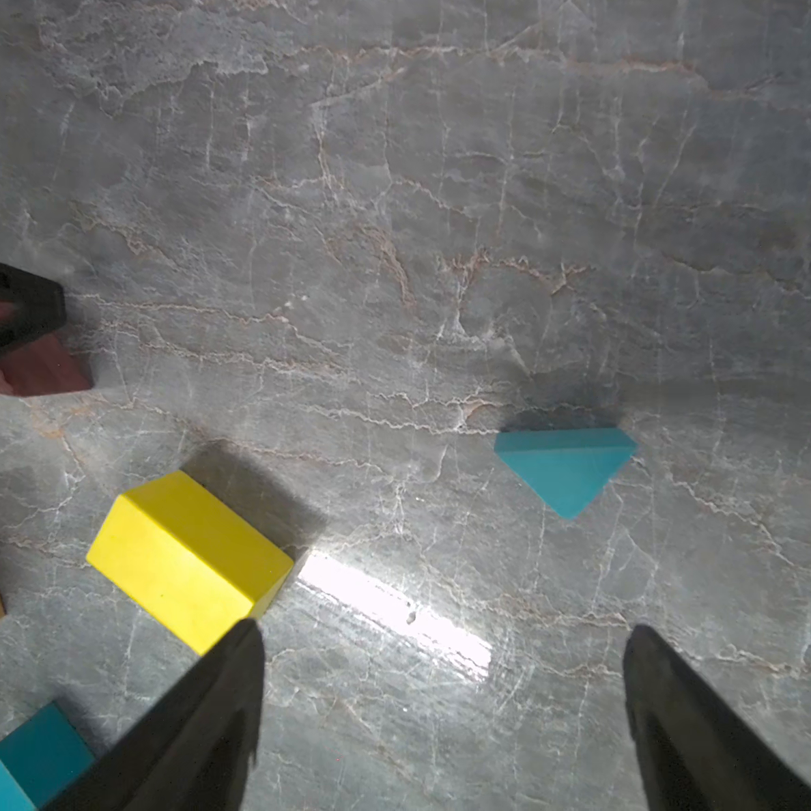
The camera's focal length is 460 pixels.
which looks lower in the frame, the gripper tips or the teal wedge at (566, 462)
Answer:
the gripper tips
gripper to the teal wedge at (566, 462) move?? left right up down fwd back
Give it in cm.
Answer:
3.7 right, 1.1 up, 4.9 forward
